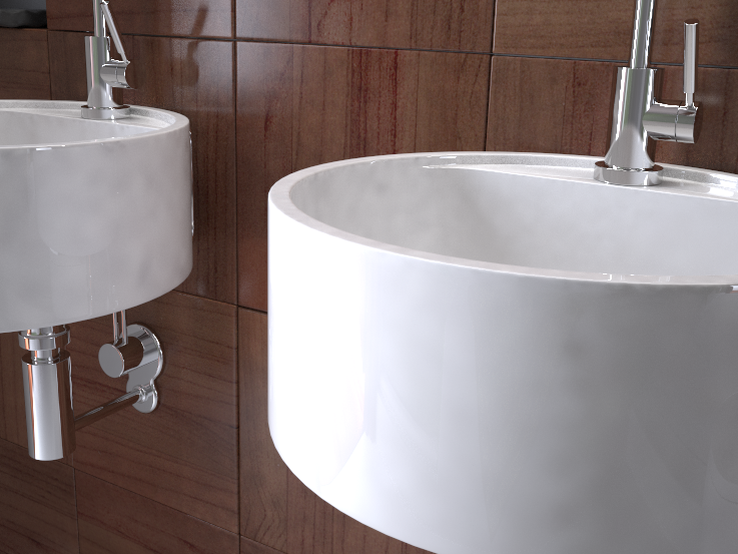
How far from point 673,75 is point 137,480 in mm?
901

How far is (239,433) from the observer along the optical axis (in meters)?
1.14

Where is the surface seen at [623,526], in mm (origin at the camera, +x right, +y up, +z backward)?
(132, -129, -463)

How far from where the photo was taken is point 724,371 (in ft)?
1.45

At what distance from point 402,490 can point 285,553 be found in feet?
2.31

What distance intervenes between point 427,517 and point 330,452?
0.24ft

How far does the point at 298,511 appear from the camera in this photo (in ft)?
3.66

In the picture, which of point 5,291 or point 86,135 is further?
point 86,135

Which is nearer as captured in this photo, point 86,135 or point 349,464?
point 349,464

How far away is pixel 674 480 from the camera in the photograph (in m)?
0.46

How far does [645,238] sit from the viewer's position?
0.73 meters

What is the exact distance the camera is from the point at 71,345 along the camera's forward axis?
1273mm

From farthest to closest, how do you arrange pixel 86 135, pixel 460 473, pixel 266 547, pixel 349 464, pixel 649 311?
pixel 266 547
pixel 86 135
pixel 349 464
pixel 460 473
pixel 649 311

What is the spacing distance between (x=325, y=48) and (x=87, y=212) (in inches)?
12.1

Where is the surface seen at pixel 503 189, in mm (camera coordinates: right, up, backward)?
(119, 77, -783)

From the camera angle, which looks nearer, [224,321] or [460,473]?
[460,473]

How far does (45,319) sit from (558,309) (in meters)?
0.54

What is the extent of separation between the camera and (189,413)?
1176 mm

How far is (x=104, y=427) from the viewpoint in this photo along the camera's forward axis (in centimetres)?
128

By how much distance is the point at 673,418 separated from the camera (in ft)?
1.46

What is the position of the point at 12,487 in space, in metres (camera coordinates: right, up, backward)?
(-0.57, -0.34, -1.44)

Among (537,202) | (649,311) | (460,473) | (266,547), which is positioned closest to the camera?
(649,311)

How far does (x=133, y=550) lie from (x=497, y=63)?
892mm
